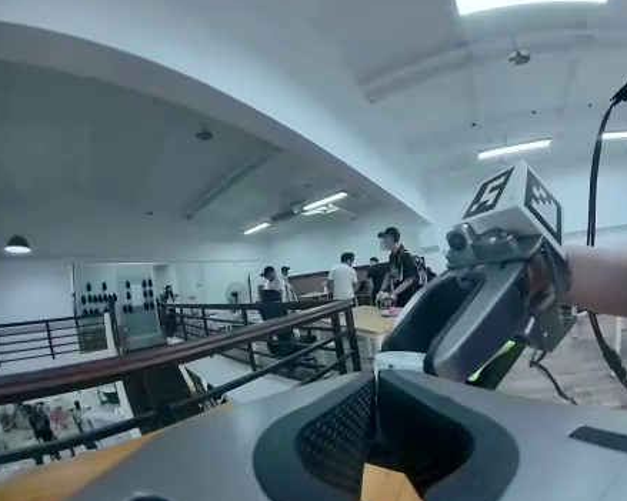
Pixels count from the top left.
**Question:** Tell me the distance between the camera and pixel (494,122). Give it in m.
**Answer:** 2.54

**Question:** how far pixel (227,110) from pixel (357,363)
Give it in m.
**Answer:** 1.88

**Question:** How much larger is the depth of pixel (227,110) than that of pixel (520,310)? Give it in m.
**Answer:** 1.02

**Question:** How far is pixel (457,184) to pixel (213,236)? Give it in m.
**Answer:** 6.25

**Question:** How far away from the viewer does pixel (213,236) sit? Give it in m.
**Answer:** 6.00

**Question:** What depth would a depth sensor at the camera report for pixel (356,184)? Give it in m.
**Answer:** 2.24

